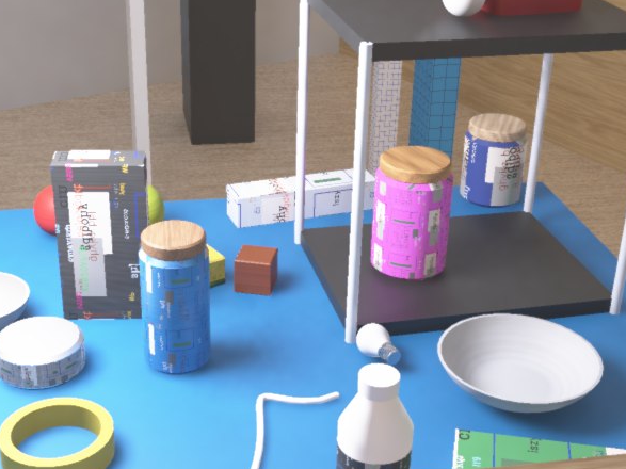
The block located at (256, 270) appears at a camera distance of 44.9 in.
Along the camera's viewing axis, the point at (378, 176) is 44.6 in out.
In this image, the depth of the jar located at (175, 296) is roughly 38.0 in.
The distance separating the jar located at (175, 296) and the block located at (256, 270) is roughly 7.4 in.
